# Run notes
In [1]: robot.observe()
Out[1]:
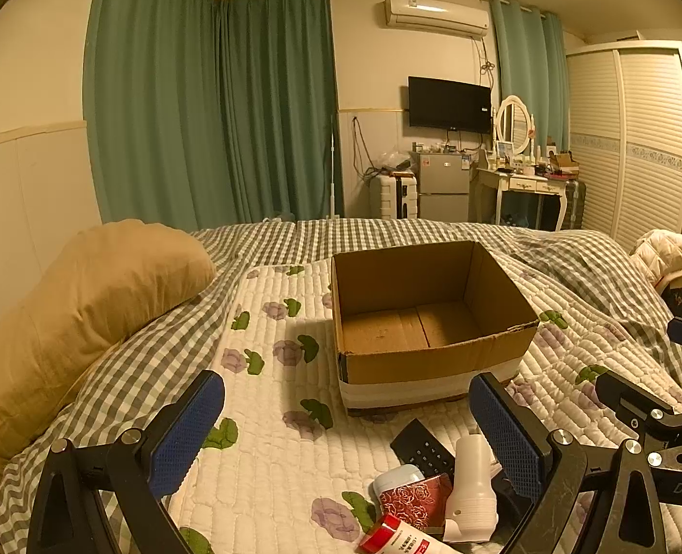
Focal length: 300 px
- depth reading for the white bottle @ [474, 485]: 17.7 cm.
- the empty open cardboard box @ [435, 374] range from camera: 26.9 cm.
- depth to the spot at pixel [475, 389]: 9.6 cm.
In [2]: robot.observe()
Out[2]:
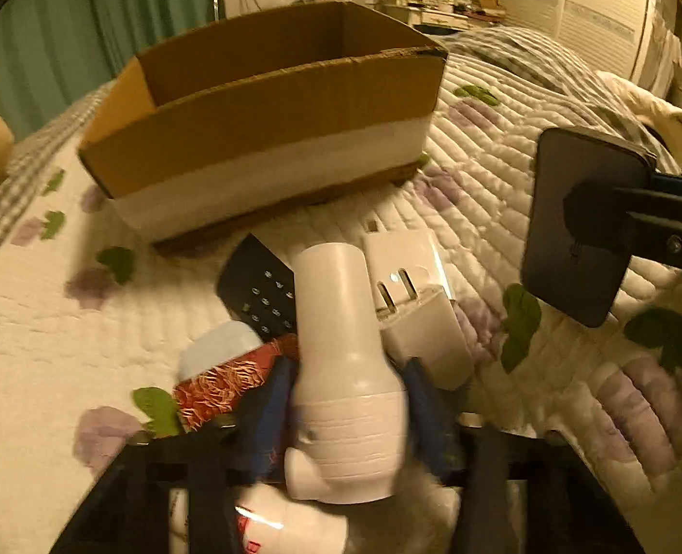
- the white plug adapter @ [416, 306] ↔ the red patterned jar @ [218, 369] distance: 9.2 cm.
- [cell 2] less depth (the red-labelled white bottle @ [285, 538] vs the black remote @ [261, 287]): The red-labelled white bottle.
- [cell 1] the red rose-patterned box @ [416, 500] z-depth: 19.2 cm.
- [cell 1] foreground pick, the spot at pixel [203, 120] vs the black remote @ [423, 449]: The black remote @ [423, 449].
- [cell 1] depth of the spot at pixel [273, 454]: 22.1 cm.
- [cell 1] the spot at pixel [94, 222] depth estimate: 73.2 cm.
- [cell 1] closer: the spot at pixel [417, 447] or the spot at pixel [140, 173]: The spot at pixel [417, 447].
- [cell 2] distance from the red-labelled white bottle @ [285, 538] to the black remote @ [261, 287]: 12.2 cm.
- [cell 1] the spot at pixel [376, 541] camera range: 14.2 cm.
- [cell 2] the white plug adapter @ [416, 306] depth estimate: 12.9 cm.
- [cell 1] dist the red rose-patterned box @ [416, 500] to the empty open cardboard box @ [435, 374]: 12.4 cm.
